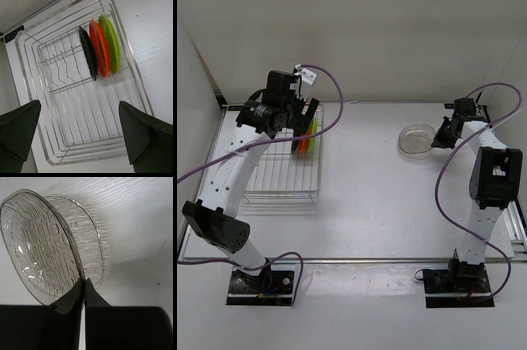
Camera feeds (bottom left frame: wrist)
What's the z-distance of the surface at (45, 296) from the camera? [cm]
20 cm
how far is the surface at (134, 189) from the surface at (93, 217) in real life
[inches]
2 in
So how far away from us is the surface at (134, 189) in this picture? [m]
0.14 m
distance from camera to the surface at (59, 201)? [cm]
18 cm
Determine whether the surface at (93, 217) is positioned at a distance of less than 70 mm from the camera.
no
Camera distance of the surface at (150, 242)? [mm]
158 mm
